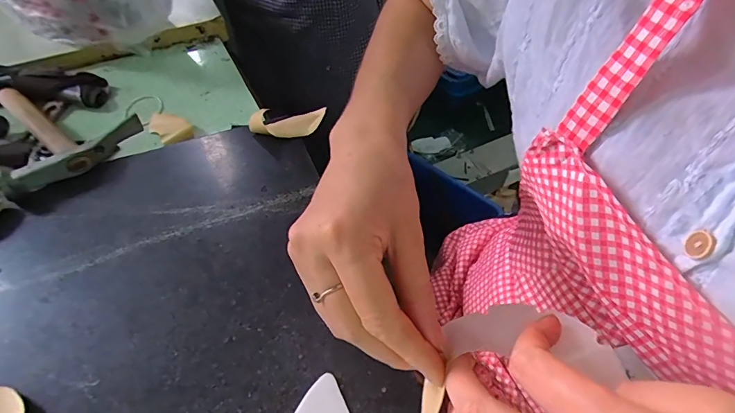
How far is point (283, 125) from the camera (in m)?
0.444
